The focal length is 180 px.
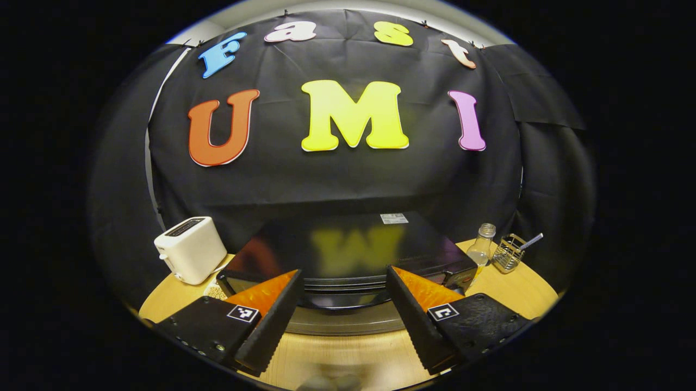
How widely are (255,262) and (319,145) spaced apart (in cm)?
39.9

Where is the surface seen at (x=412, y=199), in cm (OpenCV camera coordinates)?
(21.2, -0.1, 52.6)

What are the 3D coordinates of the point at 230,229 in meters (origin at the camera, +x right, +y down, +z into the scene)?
(-0.384, 0.114, 0.475)

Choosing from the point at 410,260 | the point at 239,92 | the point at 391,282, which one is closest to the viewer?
the point at 391,282

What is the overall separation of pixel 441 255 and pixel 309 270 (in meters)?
0.153

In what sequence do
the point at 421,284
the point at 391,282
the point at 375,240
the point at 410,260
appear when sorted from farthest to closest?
the point at 375,240 → the point at 410,260 → the point at 391,282 → the point at 421,284

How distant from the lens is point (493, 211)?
0.564 metres

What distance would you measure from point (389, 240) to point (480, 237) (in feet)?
0.619

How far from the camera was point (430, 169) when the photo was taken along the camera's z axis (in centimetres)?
51.3

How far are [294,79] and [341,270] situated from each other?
0.623m

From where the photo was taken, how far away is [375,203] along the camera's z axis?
51.6 centimetres

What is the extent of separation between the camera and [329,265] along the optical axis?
0.584 ft

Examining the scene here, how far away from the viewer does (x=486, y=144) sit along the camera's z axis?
1.632 ft

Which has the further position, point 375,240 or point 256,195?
point 256,195

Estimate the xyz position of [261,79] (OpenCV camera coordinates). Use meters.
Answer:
(-0.295, -0.478, 0.408)

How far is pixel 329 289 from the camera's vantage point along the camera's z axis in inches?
5.65

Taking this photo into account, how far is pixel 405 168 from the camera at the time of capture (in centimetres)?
50.9

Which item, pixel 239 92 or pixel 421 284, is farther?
pixel 239 92

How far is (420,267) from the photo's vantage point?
15.9 cm

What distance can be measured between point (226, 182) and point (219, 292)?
14.55 inches

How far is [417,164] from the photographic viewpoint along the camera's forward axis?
50.9cm

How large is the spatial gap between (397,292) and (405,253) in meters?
0.087
